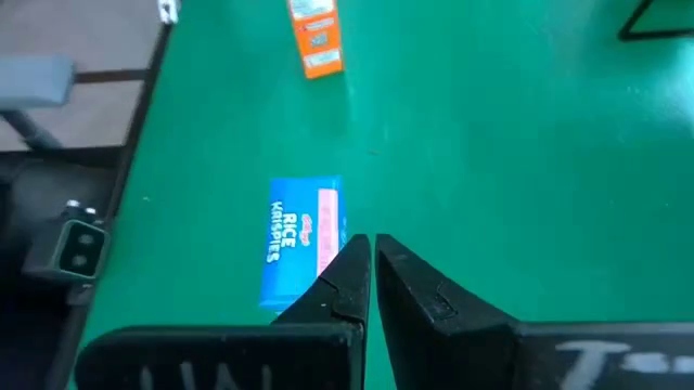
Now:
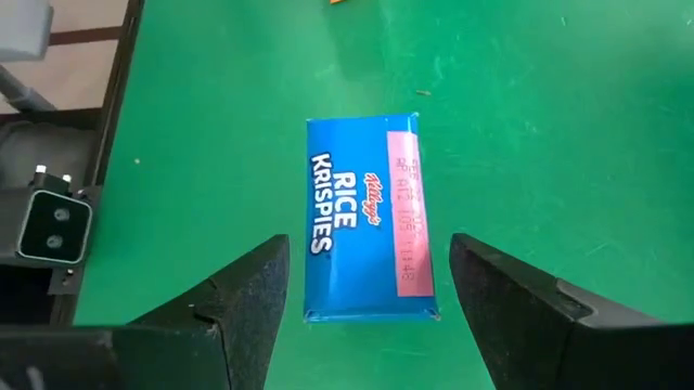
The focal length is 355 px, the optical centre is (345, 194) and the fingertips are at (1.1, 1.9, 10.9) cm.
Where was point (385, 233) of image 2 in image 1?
[312, 251]
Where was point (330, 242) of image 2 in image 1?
[278, 255]
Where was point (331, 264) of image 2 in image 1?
[278, 269]
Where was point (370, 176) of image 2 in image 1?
[305, 216]
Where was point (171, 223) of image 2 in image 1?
[169, 247]
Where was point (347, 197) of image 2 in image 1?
[290, 229]
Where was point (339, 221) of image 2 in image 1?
[285, 243]
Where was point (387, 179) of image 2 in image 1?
[316, 218]
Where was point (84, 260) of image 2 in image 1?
[98, 275]
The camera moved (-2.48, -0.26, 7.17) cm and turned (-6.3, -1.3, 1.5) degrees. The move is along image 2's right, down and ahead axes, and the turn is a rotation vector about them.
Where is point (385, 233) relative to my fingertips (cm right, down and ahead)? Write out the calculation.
In image 1: (312, 251)
Lens distortion: small
Without the rotation = (312, 251) rotated by (6.3, 1.3, -1.5) degrees = (321, 212)
Disparity in x = 321 - 385 = -64 px
Pixels from centre = 321 - 345 = -24 px
Depth = (focal length × move right - pixels from centre × move ahead) / disparity = (355 × (-2.48) - (-24) × 7.17) / (-64) = (-880.4 - (-172.08)) / (-64) = -708.32 / (-64) = 11.1 cm
Right of the camera = (x - centre x) × depth / focal length = (385 - 345) × 11.1 / 355 = 1.3 cm
Down from the camera = (y - centre y) × depth / focal length = (233 - 194) × 11.1 / 355 = 1.2 cm
Offset = (right, down, depth) - fingertips = (1.3, 1.2, 11.1) - (1.1, 1.9, 10.9) = (0.2, -0.7, 0.2) cm
Between the fingers? yes
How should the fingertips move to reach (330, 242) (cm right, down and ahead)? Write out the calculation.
In image 1: (278, 255)
Lens distortion: small
Without the rotation = (278, 255) rotated by (6.3, 1.3, -1.5) degrees = (288, 217)
Disparity in x = 288 - 330 = -42 px
Pixels from centre = 288 - 345 = -57 px
Depth = (focal length × move right - pixels from centre × move ahead) / disparity = (355 × (-2.48) - (-57) × 7.17) / (-42) = (-880.4 - (-408.69)) / (-42) = -471.71 / (-42) = 11.2 cm
Right of the camera = (x - centre x) × depth / focal length = (330 - 345) × 11.2 / 355 = -0.5 cm
Down from the camera = (y - centre y) × depth / focal length = (242 - 194) × 11.2 / 355 = 1.5 cm
Offset = (right, down, depth) - fingertips = (-0.5, 1.5, 11.2) - (1.1, 1.9, 10.9) = (-1.6, -0.4, 0.3) cm
Between the fingers? yes
